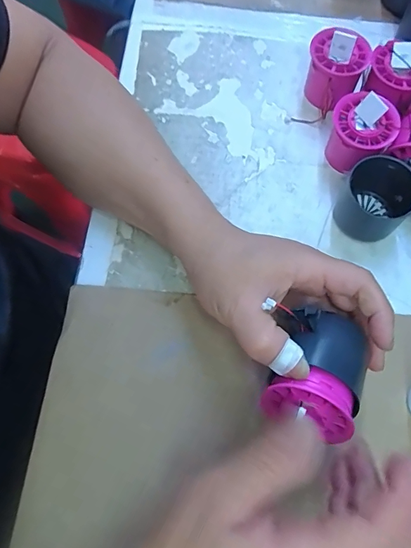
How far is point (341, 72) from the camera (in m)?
0.338
